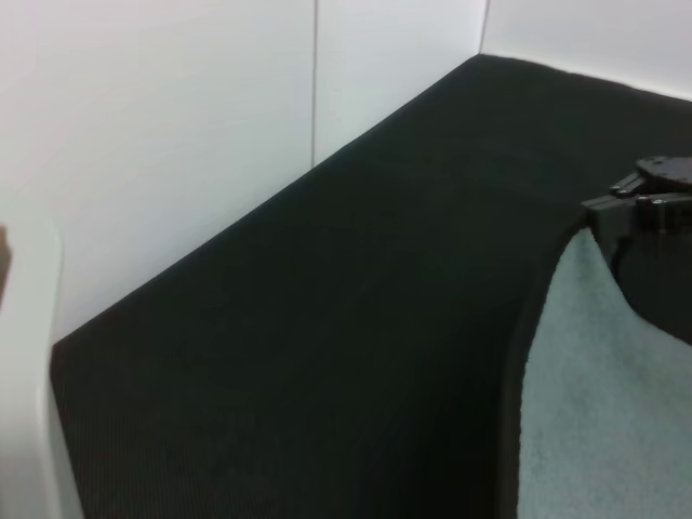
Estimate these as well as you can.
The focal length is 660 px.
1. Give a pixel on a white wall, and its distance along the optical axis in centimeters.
217,142, 41.0 centimetres
